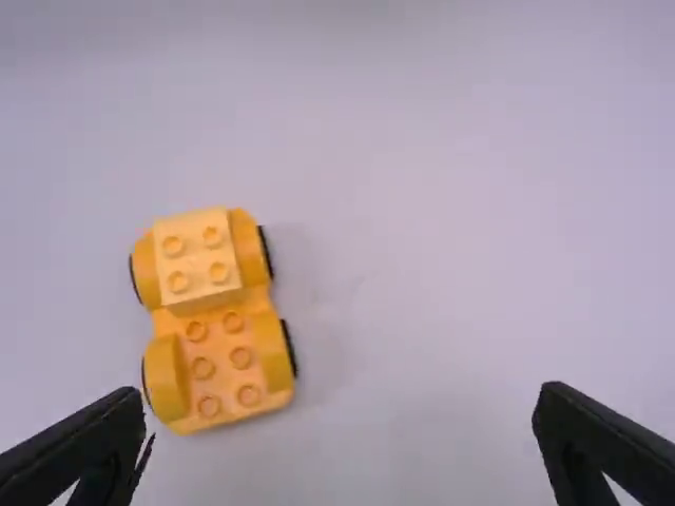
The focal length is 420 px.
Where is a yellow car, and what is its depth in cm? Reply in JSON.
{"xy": [216, 317], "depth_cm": 17.8}
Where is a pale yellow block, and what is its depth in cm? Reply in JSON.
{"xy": [197, 254], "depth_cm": 17.2}
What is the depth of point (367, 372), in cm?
19.6
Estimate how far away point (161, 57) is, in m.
0.26
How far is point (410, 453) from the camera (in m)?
0.18
